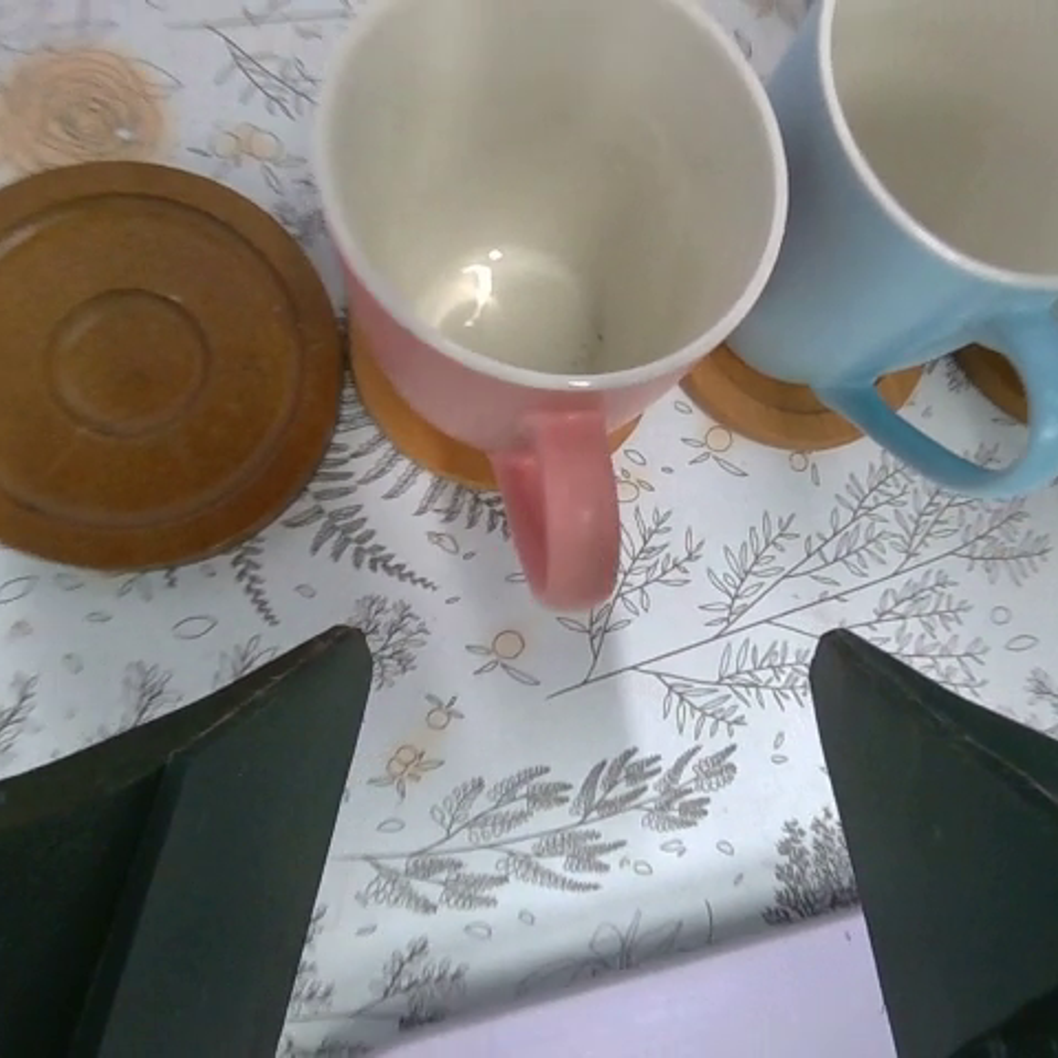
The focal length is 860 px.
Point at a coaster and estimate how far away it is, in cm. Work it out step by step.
Pixel: (122, 358)
Edges: (121, 164), (121, 567)
Size in pixels = 567 - 164 = 403 px
Actual size: about 10.7 cm
Depth = focal length * actual size / size in pixels = 860 * 10.7 / 403 = 22.8 cm
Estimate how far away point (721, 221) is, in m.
0.17
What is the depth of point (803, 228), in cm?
17.7
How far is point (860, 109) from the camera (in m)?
0.22
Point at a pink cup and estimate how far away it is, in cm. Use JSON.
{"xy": [552, 175], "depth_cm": 20.1}
